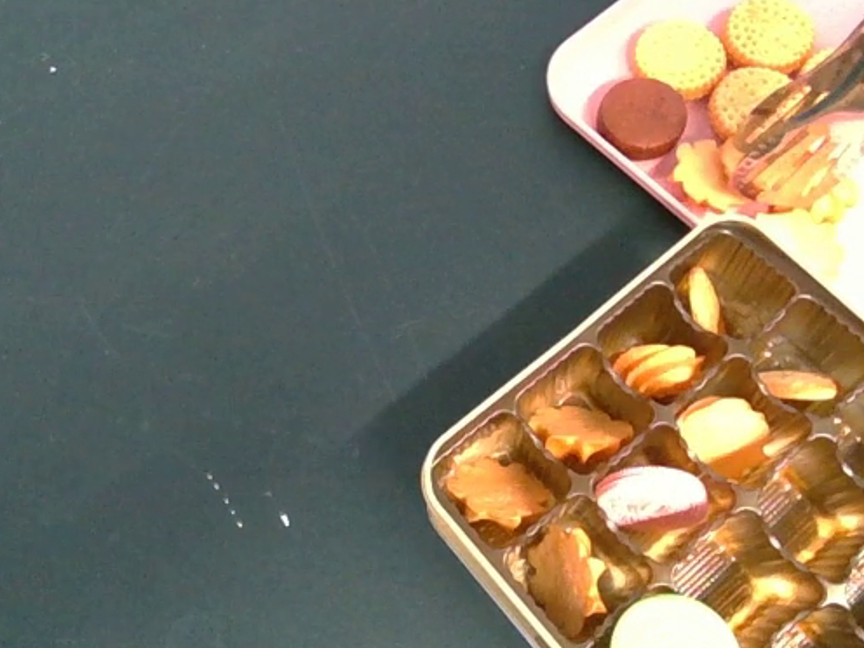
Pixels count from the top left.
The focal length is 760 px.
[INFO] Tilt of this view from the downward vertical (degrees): 23 deg
